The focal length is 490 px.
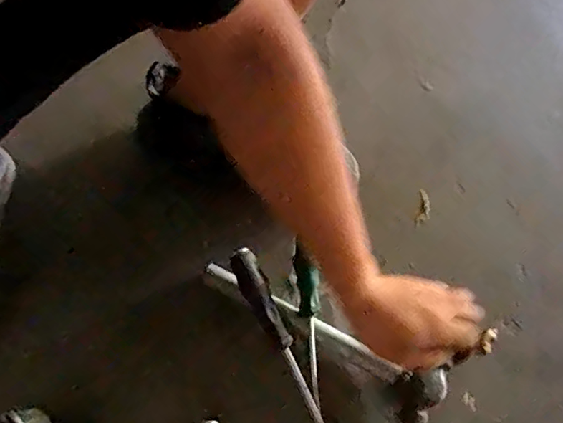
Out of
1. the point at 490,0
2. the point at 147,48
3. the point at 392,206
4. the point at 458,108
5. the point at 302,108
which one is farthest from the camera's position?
the point at 490,0

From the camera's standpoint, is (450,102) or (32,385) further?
(450,102)

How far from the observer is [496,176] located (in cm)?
65.9

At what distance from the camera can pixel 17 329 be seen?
0.560 metres

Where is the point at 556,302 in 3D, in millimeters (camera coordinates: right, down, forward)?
(343, 113, 572)

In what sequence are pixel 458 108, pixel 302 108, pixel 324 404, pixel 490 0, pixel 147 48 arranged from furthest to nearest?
pixel 490 0, pixel 458 108, pixel 147 48, pixel 324 404, pixel 302 108

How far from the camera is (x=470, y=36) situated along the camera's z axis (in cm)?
79.6

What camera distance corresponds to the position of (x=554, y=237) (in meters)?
0.611

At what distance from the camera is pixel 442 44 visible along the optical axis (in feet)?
2.573

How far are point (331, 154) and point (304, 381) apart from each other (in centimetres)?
27.0

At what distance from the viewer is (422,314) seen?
1.433 feet

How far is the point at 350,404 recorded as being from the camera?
1.722 ft

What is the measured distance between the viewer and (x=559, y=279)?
23.06 inches

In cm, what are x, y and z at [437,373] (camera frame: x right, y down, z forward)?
(16.9, 17.5, 50.5)

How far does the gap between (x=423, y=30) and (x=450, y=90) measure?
0.432ft

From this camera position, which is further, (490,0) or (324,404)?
(490,0)

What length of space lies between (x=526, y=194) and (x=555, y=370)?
0.236m

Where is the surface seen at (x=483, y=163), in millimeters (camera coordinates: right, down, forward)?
(285, -68, 667)

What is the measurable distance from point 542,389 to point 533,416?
3.4cm

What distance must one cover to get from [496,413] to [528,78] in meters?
0.510

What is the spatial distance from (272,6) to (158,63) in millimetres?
288

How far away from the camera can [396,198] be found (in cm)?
64.8

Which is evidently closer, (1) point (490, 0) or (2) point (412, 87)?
(2) point (412, 87)
